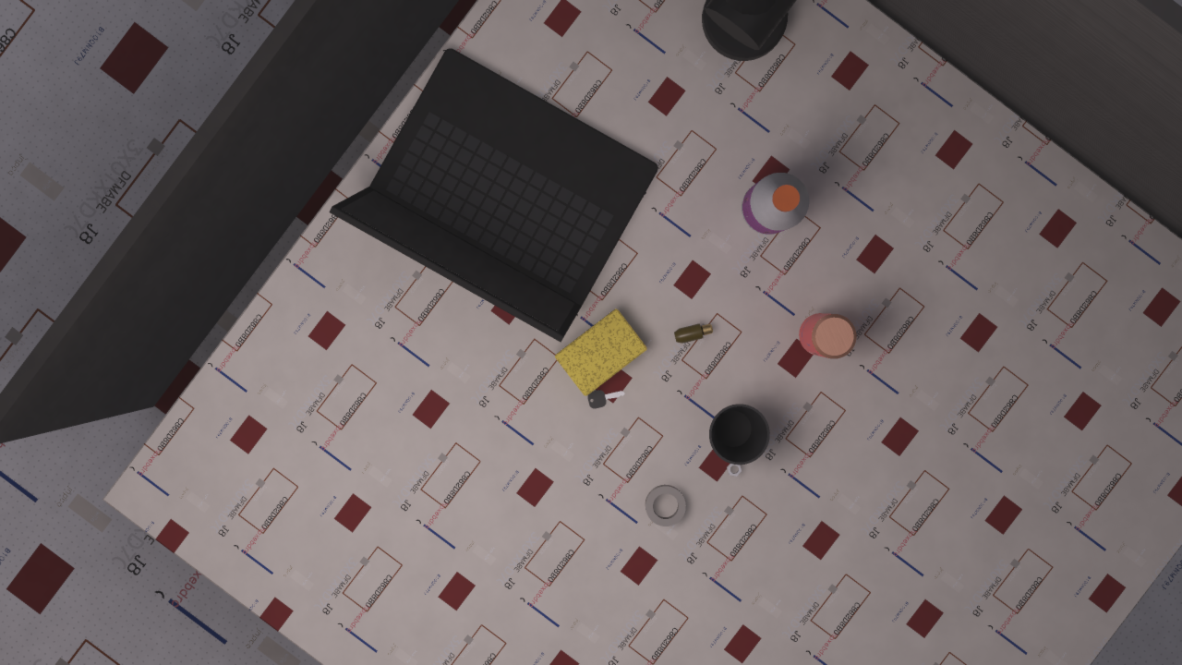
Report the depth value at the plug located at (692, 332). No need to be exact. Reply in plain English.
By my estimate, the plug located at (692, 332) is 2.2 meters from the camera.
How far is the bottle located at (775, 203) from where the picture was taken? No need to be exact. Reply in plain English.
The depth at the bottle located at (775, 203) is 2.0 meters.
Quick one: depth of the point at (556, 127)? No need to be exact. Reply in plain English.
Relative to the camera, the point at (556, 127) sits at a depth of 2.2 meters.
If I'm looking through this camera, how far away is the cup located at (739, 434)? No need to be exact. Reply in plain English.
In camera coordinates, the cup located at (739, 434) has a depth of 2.2 meters.
Distance of the point at (451, 160) from the lens? No need to be exact. Reply in plain English.
From the viewpoint of this photo, the point at (451, 160) is 2.2 meters away.
